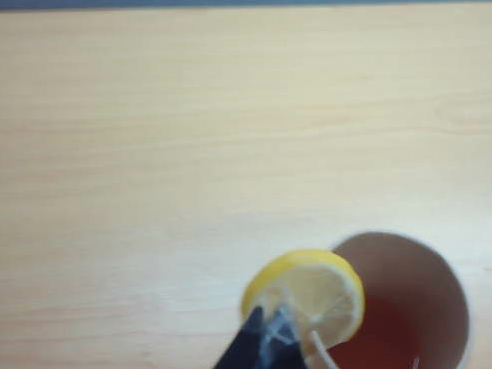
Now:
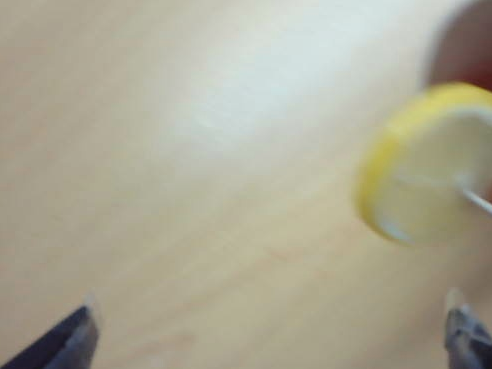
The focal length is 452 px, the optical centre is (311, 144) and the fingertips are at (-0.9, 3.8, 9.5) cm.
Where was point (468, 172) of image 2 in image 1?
[322, 318]
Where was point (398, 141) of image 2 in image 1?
[290, 262]
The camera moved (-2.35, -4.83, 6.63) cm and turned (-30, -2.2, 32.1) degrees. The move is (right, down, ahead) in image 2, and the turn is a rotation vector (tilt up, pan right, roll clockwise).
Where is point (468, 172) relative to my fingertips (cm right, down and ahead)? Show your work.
Match in image 1: (322, 318)
Lens distortion: small
With the camera's turn undone = (322, 318) rotated by (30, 2.2, -32.1) degrees = (361, 49)
Shift in y = 49 - 172 = -123 px
Pixels from centre = 49 - 144 = -95 px
Depth = (focal length * move down - pixels from centre * move ahead) / shift = (452 * (-4.83) - (-95) * 6.63) / (-123) = (-2183.16 - (-629.85)) / (-123) = -1553.31 / (-123) = 12.6 cm
Right of the camera = (x - centre x) * depth / focal length = (468 - 311) * 12.6 / 452 = 4.4 cm
Down from the camera = (y - centre y) * depth / focal length = (172 - 144) * 12.6 / 452 = 0.8 cm
Offset = (right, down, depth) - fingertips = (4.4, 0.8, 12.6) - (-0.9, 3.8, 9.5) = (5.3, -3.0, 3.1) cm
Between the fingers? no
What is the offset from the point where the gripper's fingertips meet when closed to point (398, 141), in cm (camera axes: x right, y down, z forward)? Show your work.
Match in image 1: (290, 262)
Lens distortion: small
With the camera's turn undone = (290, 262) rotated by (30, 2.2, -32.1) degrees = (307, 20)
Shift in y = 20 - 141 = -121 px
Pixels from centre = 20 - 144 = -124 px
Depth = (focal length * move down - pixels from centre * move ahead) / shift = (452 * (-4.83) - (-124) * 6.63) / (-121) = (-2183.16 - (-822.12)) / (-121) = -1361.04 / (-121) = 11.2 cm
Right of the camera = (x - centre x) * depth / focal length = (398 - 311) * 11.2 / 452 = 2.2 cm
Down from the camera = (y - centre y) * depth / focal length = (141 - 144) * 11.2 / 452 = -0.1 cm
Offset = (right, down, depth) - fingertips = (2.2, -0.1, 11.2) - (-0.9, 3.8, 9.5) = (3.1, -3.9, 1.7) cm
Between the fingers? no
